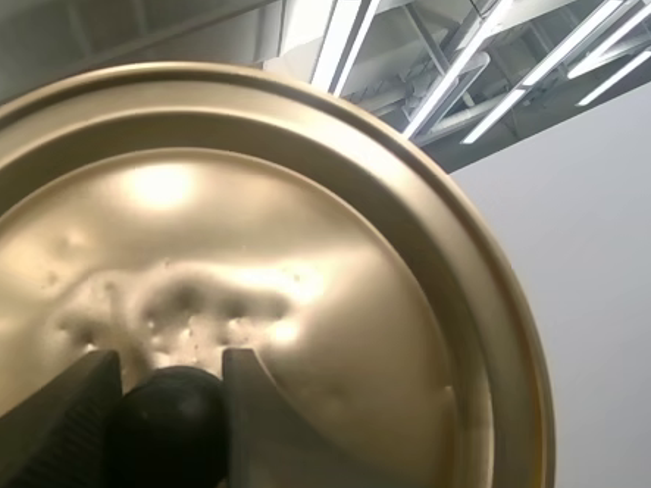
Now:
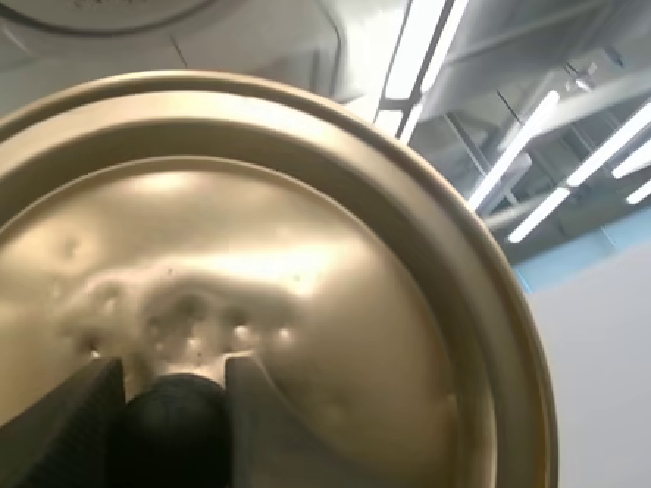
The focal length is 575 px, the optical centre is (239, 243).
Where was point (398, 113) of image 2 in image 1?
[357, 2]
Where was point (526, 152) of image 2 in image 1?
[485, 50]
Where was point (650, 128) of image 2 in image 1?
[606, 27]
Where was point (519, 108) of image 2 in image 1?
[481, 1]
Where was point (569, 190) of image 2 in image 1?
[524, 91]
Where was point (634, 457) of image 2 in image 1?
[570, 318]
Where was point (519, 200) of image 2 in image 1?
[475, 102]
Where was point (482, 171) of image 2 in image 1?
[441, 70]
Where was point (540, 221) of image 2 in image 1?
[493, 123]
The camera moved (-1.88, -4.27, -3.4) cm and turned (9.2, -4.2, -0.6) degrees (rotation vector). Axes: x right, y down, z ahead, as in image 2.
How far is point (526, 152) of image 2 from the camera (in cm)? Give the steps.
Same point in image 1: (485, 50)
Lens distortion: small
With the camera's turn undone = (485, 50) rotated by (-9.2, 4.2, 0.6) degrees = (527, 146)
Disparity in y = 146 - 152 = -6 px, too small to triangulate
Depth: about 493.7 cm
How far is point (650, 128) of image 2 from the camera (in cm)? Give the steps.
Same point in image 1: (606, 27)
Lens distortion: small
With the camera's turn undone = (606, 27) rotated by (-9.2, 4.2, 0.6) degrees = (651, 123)
Disparity in y = 123 - 128 = -5 px, too small to triangulate
Depth: about 420.8 cm
